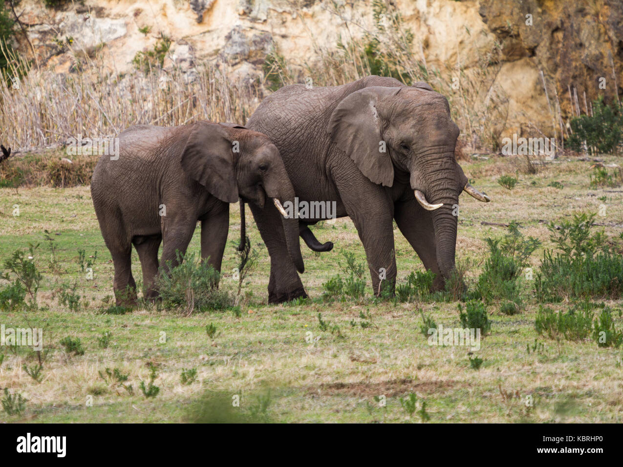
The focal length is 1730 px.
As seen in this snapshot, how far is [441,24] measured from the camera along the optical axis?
204ft

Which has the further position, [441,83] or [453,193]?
[441,83]

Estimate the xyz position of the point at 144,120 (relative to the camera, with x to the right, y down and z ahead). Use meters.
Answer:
(-4.53, -3.07, 47.06)

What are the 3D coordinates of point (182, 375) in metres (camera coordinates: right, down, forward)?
(-0.96, 1.06, 12.83)

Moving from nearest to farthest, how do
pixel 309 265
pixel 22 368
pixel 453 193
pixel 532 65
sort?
1. pixel 22 368
2. pixel 453 193
3. pixel 309 265
4. pixel 532 65

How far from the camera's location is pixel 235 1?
71.3 m

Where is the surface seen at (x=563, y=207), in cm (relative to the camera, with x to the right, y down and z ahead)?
(469, -48, 3229)

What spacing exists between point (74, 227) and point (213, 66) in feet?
57.7

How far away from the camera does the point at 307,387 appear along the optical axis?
41.5ft

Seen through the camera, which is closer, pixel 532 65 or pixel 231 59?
pixel 532 65

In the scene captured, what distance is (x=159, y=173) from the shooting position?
21.2m

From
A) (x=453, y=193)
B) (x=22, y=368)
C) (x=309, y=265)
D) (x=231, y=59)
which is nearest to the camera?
(x=22, y=368)

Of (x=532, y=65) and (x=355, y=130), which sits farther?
(x=532, y=65)

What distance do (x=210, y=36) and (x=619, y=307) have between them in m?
55.2

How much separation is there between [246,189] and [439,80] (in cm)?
2872

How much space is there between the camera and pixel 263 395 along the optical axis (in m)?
11.9

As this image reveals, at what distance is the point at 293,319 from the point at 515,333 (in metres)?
3.13

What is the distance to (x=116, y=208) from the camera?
72.7 ft

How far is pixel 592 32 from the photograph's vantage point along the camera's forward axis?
48.9 metres

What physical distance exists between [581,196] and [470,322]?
18720 mm

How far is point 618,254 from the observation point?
21.9m

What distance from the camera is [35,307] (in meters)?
19.2

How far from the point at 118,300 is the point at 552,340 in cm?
807
